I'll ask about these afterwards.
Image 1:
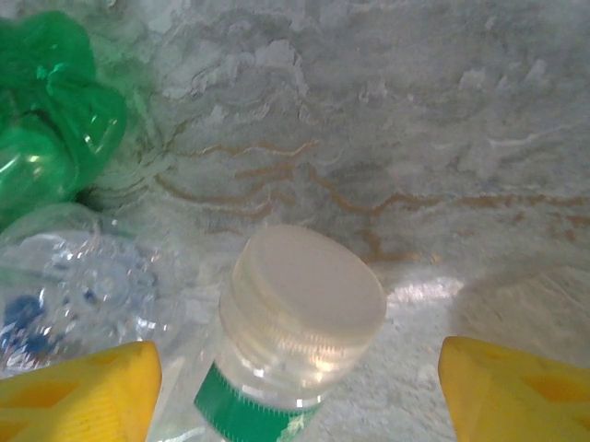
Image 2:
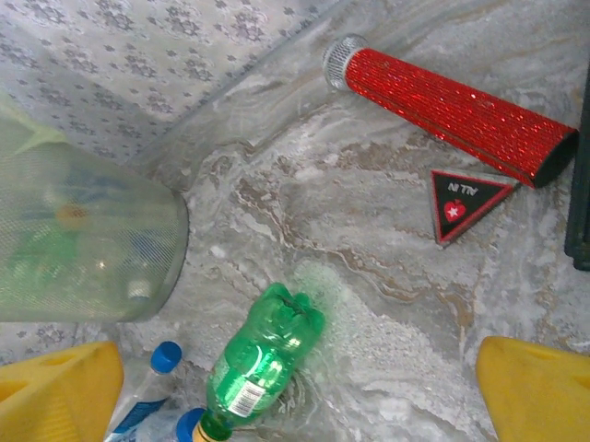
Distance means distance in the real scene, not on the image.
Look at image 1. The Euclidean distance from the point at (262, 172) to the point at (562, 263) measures 82 mm.
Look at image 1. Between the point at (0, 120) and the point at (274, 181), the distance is 74 mm.
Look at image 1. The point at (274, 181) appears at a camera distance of 112 mm.
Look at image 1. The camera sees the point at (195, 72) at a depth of 113 mm.
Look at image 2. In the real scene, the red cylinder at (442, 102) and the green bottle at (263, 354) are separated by 228 mm, point to point.
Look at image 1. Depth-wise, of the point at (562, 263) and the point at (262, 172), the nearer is the point at (562, 263).
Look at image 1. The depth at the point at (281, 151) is 107 mm.
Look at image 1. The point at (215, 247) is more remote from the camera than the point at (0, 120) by 43 mm.
